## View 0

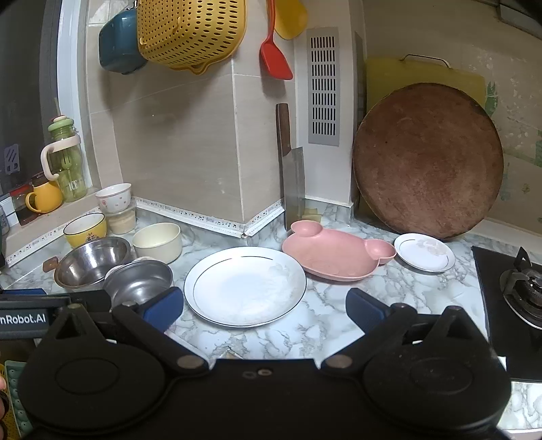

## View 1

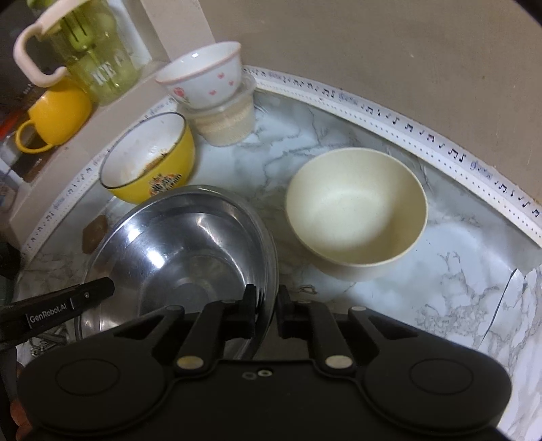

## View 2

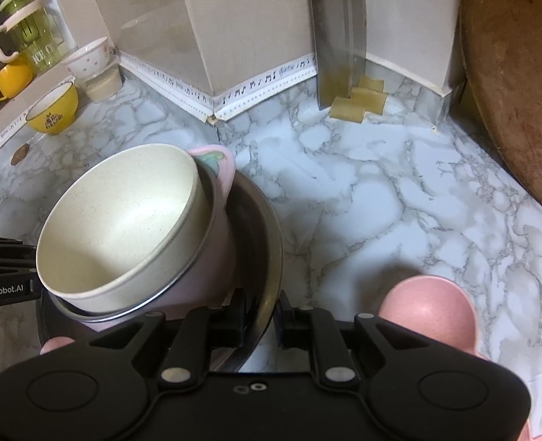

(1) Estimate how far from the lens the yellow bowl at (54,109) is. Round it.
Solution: Measured from the camera, the yellow bowl at (54,109) is 15 inches away.
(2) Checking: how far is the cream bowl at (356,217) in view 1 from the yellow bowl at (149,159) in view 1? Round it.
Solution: Measured in 3D, the distance from the cream bowl at (356,217) in view 1 to the yellow bowl at (149,159) in view 1 is 11 inches.
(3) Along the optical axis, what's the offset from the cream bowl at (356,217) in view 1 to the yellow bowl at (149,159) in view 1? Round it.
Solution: From the viewpoint, the yellow bowl at (149,159) in view 1 is farther than the cream bowl at (356,217) in view 1 by approximately 4 inches.
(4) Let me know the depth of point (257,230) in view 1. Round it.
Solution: Measured from the camera, point (257,230) in view 1 is 6 inches away.
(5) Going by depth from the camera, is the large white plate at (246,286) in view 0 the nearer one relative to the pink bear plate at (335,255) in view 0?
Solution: Yes
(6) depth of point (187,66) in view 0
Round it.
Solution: Measured from the camera, point (187,66) in view 0 is 15 inches away.
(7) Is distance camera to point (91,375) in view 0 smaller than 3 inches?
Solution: Yes
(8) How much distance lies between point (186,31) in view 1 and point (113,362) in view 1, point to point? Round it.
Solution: Taking depth into account, point (186,31) in view 1 and point (113,362) in view 1 are 16 inches apart.
